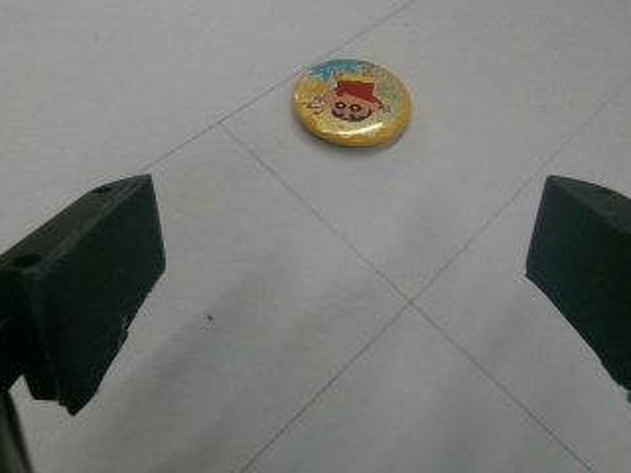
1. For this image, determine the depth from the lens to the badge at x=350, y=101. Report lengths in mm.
155
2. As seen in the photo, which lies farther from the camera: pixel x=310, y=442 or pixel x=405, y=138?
pixel x=405, y=138
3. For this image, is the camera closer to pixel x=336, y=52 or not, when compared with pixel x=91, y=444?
No
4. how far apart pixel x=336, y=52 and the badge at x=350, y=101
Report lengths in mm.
35
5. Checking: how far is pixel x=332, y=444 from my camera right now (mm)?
110
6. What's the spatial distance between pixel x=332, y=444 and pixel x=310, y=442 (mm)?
6
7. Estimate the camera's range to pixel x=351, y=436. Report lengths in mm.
111
